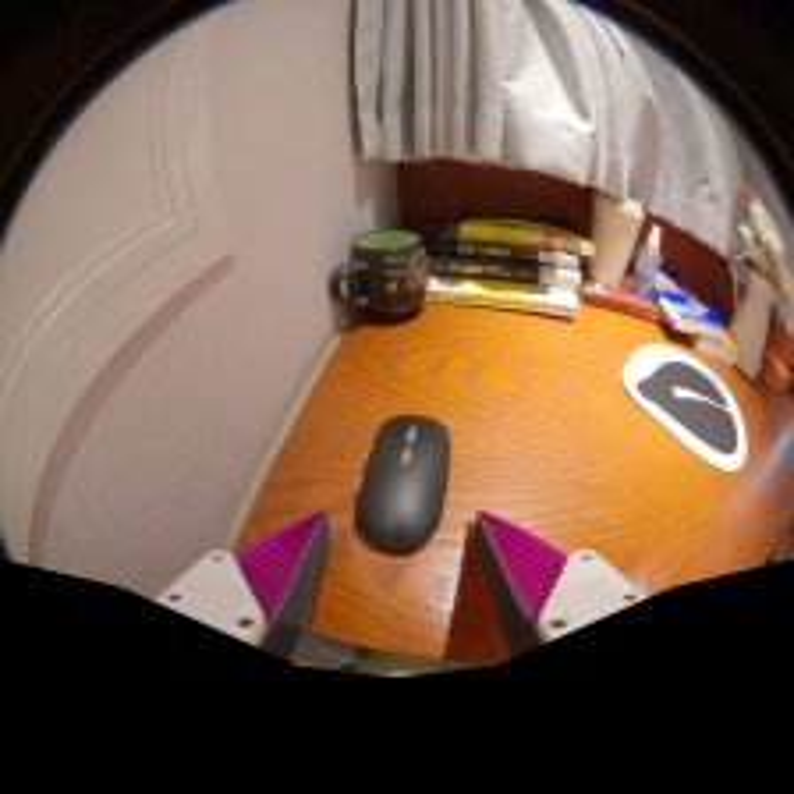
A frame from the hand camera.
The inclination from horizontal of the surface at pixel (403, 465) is 3 deg.
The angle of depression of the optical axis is 46 deg.
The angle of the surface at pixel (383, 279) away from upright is 6 deg.
